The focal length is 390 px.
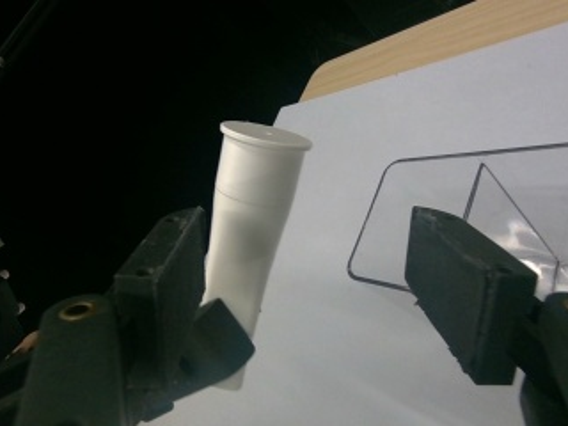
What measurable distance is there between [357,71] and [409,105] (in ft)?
0.50

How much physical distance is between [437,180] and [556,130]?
0.420 ft

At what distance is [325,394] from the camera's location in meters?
0.27

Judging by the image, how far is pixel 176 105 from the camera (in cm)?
109.6

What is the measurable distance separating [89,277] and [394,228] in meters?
1.04

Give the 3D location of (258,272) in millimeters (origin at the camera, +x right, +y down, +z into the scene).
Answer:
(-8, 18, 118)

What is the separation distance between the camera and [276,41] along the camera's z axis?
1.25 metres

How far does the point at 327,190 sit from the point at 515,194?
231 mm

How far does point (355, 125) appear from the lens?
0.41 m

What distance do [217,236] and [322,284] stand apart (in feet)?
0.73

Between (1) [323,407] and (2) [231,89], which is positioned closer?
(1) [323,407]

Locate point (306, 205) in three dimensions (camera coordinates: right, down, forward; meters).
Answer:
(0.023, -0.008, 0.400)

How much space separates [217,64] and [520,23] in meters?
0.96

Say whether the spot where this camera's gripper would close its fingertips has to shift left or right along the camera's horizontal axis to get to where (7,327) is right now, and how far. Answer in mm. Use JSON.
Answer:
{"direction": "left", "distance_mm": 133}

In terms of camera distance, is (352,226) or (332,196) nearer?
(352,226)

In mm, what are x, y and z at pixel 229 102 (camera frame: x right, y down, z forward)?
(-167, -343, 1186)

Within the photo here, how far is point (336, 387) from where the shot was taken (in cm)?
26.7

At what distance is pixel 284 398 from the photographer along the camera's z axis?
0.29 m

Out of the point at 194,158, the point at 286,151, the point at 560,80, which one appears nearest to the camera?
the point at 286,151

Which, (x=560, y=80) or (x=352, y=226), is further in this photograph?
(x=352, y=226)

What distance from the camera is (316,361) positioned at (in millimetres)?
291

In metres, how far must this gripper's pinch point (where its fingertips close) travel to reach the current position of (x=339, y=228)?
0.24

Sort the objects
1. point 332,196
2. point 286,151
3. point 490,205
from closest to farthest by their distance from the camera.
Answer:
point 286,151
point 490,205
point 332,196

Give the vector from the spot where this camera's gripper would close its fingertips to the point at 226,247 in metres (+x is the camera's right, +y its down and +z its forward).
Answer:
(-0.023, 0.004, 0.002)

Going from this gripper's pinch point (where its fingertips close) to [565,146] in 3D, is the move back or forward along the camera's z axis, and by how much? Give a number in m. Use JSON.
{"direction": "forward", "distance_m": 0.019}

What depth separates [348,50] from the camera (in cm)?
140.1

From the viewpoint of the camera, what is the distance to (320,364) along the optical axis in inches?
11.27
